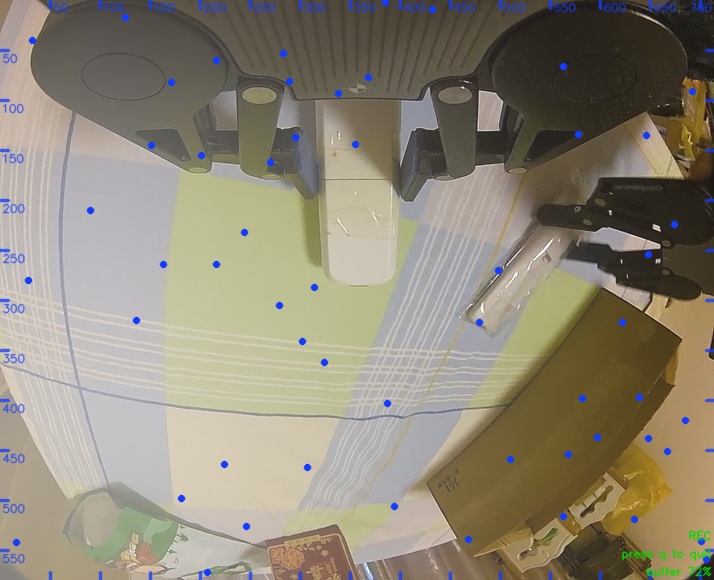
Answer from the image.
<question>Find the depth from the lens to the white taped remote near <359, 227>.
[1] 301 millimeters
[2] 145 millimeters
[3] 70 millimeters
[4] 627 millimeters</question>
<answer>[2]</answer>
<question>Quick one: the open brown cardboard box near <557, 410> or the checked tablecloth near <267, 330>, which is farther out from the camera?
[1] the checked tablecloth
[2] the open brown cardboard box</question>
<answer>[2]</answer>
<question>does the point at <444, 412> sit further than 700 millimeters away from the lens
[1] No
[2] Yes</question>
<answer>[1]</answer>
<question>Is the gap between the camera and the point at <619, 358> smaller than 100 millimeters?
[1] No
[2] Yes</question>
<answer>[1]</answer>
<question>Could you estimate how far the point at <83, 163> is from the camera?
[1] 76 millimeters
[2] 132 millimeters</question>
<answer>[2]</answer>
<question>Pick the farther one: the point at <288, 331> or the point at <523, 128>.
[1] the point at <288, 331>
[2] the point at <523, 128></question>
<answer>[1]</answer>
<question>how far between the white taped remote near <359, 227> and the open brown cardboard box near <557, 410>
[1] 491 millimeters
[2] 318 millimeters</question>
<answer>[2]</answer>
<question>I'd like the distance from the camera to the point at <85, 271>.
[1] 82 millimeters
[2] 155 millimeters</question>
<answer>[2]</answer>
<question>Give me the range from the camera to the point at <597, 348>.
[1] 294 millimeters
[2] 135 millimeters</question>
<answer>[1]</answer>
